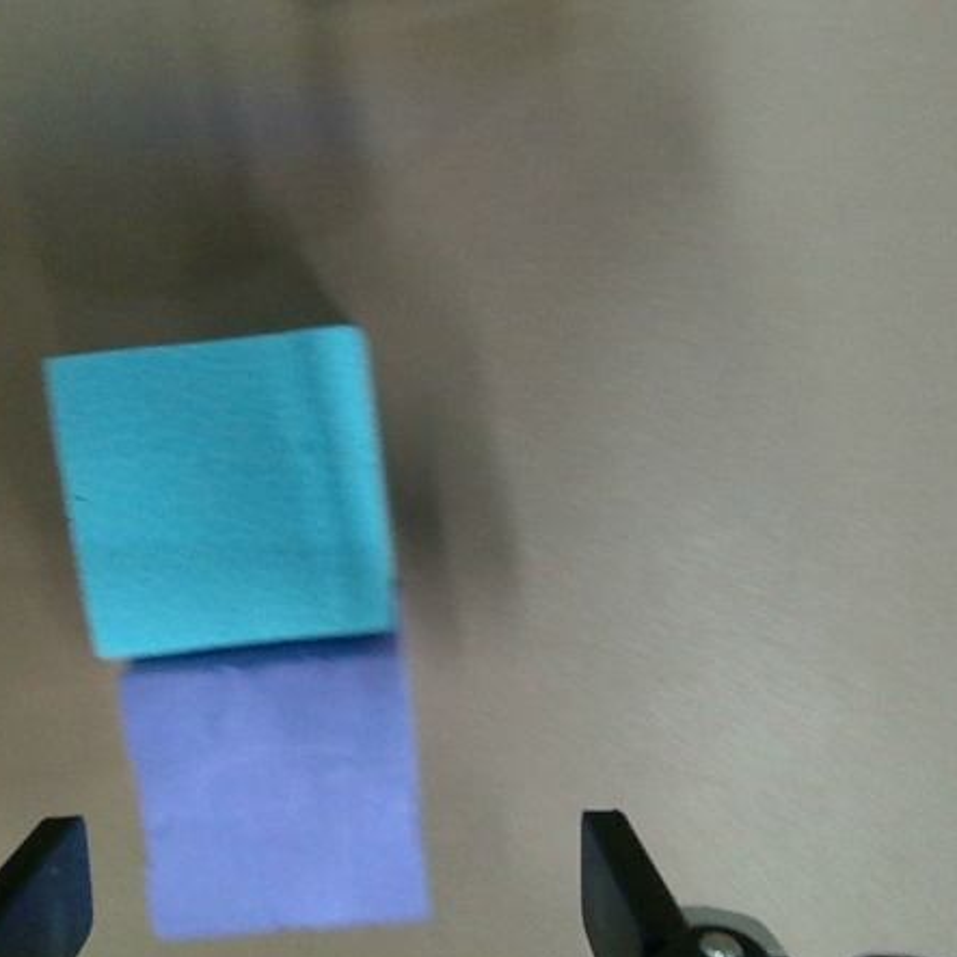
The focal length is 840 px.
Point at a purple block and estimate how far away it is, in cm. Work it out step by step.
Pixel: (273, 787)
Endpoints: (260, 648), (288, 929)
Apparent size = sqrt((288 - 260)^2 + (929 - 648)^2) = 282 px
True size ≈ 6.1 cm
Distance from the camera = focal length * true size / apparent size = 840 * 6.1 / 282 = 18.2 cm
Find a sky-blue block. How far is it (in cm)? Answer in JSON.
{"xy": [225, 491], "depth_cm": 16.3}
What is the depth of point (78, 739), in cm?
24.2
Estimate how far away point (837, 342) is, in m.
0.207
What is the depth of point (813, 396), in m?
0.210
